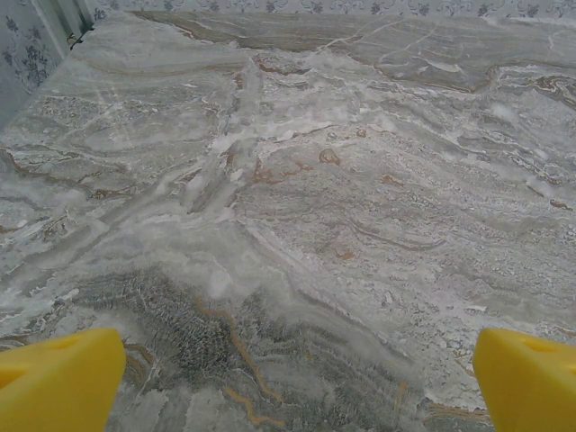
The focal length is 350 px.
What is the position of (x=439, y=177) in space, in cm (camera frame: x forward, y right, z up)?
(22.0, 9.2, 2.4)

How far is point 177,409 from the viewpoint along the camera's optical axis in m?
0.142

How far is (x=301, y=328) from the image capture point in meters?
0.162

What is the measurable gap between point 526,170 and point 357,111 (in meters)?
0.119

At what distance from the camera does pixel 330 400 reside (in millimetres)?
143

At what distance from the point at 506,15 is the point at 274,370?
427 mm

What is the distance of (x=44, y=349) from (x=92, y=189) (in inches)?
6.39

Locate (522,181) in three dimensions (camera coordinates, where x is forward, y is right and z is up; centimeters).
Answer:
(21.7, 14.3, 2.2)

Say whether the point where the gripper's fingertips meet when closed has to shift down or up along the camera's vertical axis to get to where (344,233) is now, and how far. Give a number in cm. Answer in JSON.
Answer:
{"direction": "up", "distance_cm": 2.6}

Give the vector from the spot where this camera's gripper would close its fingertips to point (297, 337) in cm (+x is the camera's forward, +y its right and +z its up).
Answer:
(6.6, 0.1, -2.0)

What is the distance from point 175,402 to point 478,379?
0.114 metres

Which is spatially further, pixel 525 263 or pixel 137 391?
pixel 525 263

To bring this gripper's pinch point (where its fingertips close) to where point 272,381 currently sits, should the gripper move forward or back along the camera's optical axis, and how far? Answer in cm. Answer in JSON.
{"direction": "forward", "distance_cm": 5.5}

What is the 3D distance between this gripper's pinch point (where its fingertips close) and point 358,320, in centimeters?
7.8

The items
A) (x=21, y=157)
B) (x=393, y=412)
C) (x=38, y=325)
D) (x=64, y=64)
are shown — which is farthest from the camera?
(x=64, y=64)

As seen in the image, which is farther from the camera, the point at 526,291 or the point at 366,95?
the point at 366,95

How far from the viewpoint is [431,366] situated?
0.151m

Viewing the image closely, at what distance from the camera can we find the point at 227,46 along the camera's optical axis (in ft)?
1.080

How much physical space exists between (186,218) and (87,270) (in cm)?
5.7

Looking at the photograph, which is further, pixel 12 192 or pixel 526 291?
pixel 12 192

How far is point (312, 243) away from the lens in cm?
19.1

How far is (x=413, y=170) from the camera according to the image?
0.735ft

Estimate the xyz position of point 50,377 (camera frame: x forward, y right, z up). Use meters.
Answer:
(0.068, -0.047, -0.031)

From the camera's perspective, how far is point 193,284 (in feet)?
0.578

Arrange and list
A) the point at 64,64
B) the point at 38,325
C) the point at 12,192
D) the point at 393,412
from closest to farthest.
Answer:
1. the point at 393,412
2. the point at 38,325
3. the point at 12,192
4. the point at 64,64

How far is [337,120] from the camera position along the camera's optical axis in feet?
0.843

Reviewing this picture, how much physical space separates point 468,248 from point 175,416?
161mm
